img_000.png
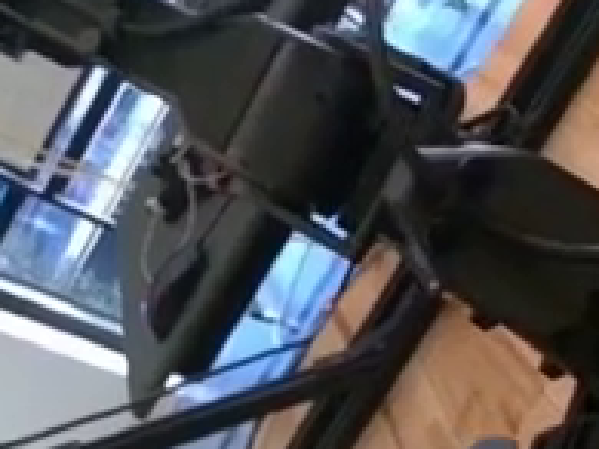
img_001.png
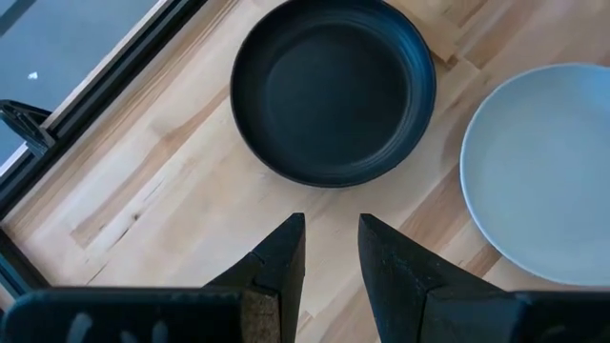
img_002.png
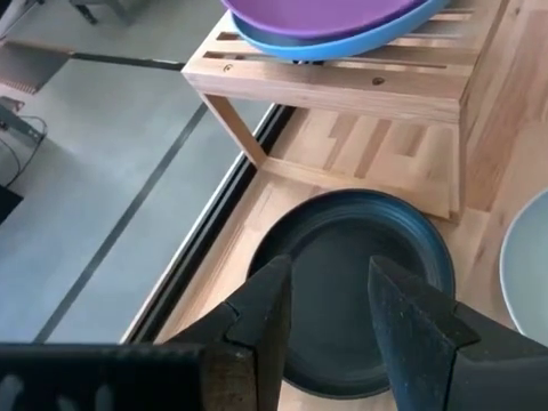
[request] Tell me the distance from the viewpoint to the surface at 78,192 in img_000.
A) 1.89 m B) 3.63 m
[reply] B) 3.63 m
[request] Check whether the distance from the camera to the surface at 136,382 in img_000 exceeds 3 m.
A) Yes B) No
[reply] B) No
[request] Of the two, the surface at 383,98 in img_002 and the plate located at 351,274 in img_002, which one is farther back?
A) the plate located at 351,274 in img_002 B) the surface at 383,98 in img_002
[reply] A) the plate located at 351,274 in img_002
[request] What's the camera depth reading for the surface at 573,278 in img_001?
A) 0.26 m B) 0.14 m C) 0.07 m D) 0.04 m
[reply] A) 0.26 m
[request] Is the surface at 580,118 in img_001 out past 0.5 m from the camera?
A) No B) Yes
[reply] A) No
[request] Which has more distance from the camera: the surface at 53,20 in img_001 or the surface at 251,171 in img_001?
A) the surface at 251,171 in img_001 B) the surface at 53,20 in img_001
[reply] B) the surface at 53,20 in img_001
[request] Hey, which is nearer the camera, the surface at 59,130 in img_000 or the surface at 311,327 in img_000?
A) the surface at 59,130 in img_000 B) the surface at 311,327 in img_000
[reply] B) the surface at 311,327 in img_000
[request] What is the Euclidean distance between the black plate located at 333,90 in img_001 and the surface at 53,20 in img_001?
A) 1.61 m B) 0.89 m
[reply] A) 1.61 m
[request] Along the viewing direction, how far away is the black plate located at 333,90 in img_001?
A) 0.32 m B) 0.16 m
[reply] A) 0.32 m
